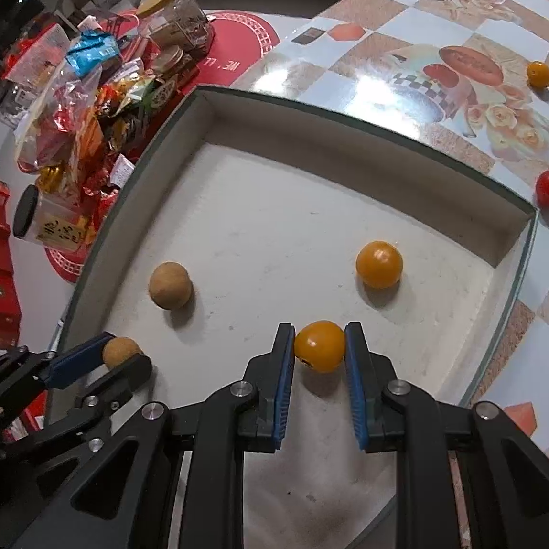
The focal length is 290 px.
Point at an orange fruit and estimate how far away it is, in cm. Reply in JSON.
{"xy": [320, 345], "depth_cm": 11.3}
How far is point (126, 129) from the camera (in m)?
0.39
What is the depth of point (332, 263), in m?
0.15
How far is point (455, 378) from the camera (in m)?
0.11
